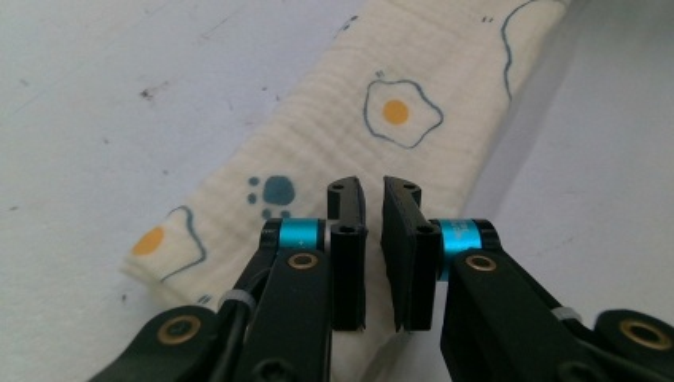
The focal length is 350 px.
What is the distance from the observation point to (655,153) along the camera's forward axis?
14.0 cm

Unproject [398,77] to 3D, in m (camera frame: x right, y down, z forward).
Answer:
(0.024, -0.044, 0.134)

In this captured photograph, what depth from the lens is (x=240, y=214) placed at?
3.90 inches

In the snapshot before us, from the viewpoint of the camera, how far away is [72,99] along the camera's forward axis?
0.496ft

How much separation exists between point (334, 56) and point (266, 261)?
9.3 cm

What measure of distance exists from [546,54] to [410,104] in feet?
0.298

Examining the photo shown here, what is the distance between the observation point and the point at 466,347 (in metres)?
0.065

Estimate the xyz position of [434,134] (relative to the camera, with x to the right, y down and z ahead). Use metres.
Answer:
(0.036, -0.020, 0.124)

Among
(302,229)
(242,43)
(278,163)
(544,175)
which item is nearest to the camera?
(302,229)

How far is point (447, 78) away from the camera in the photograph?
13.7 centimetres

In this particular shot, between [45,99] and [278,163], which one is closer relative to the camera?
[278,163]

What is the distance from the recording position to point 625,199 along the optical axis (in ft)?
0.424

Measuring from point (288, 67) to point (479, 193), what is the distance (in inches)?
4.01

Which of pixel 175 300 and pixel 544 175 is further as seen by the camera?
pixel 544 175

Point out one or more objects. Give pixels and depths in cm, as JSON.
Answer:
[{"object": "cloth", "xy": [398, 112], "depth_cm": 12.7}]

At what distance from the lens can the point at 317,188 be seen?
0.348 feet

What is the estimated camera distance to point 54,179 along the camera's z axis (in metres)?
0.132
